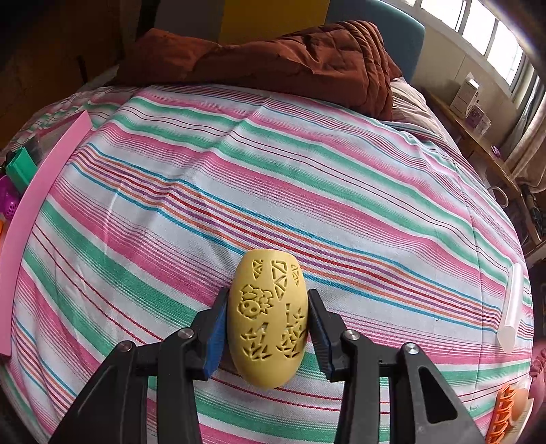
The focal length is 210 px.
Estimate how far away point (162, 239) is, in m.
0.126
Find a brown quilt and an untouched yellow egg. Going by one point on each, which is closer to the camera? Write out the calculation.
Brown quilt: at (357, 79), depth ≈ 22.6 cm
Untouched yellow egg: at (268, 304), depth ≈ 9.5 cm
Compare the depths: 9.5 < 22.6
Closer to the camera: untouched yellow egg
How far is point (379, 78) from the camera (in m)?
0.239
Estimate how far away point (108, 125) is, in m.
0.167
